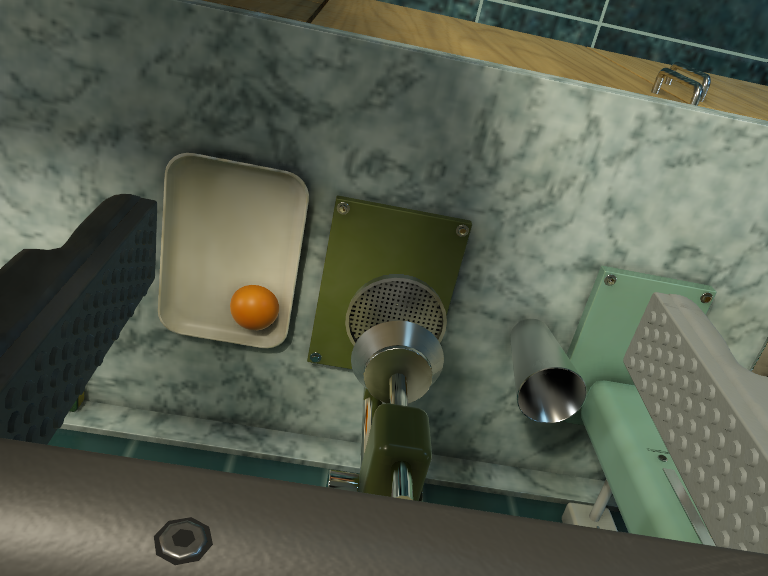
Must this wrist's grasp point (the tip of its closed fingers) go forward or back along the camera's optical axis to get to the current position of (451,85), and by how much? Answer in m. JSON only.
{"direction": "forward", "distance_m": 0.694}

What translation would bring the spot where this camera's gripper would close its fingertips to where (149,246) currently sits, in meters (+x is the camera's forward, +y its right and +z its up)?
(-0.010, -0.055, 0.008)

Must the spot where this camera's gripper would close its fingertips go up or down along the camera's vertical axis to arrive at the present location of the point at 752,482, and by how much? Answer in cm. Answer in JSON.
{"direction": "down", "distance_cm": 3.2}

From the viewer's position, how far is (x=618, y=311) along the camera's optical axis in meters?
0.98

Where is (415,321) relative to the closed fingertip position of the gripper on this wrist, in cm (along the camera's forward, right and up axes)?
(64.6, 3.3, -4.1)

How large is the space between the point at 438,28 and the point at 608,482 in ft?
2.84

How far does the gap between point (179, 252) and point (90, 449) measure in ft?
1.08

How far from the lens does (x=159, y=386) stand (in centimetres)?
106.2

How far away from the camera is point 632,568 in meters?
0.06

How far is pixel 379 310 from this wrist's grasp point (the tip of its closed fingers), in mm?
666

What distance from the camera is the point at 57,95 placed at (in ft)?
2.79

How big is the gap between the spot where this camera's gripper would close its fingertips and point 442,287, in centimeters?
81.6

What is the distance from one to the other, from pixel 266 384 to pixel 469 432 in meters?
0.34

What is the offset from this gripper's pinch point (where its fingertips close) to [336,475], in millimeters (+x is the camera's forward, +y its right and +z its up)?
(466, -48, -174)

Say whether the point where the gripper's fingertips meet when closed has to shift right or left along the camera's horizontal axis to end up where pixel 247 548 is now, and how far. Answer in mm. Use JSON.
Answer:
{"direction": "left", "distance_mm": 16}

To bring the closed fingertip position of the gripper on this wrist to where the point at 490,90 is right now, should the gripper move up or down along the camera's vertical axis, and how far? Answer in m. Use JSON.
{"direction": "up", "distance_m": 0.249}

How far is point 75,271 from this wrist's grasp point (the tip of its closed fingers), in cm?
6.9

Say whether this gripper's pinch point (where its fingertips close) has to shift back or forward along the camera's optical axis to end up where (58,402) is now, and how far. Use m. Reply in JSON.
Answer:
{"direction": "back", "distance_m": 0.048}

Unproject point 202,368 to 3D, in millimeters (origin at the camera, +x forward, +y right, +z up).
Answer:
(1047, -283, -125)

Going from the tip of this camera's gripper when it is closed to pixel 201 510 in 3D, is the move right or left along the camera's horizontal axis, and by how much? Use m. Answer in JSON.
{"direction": "left", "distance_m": 0.021}
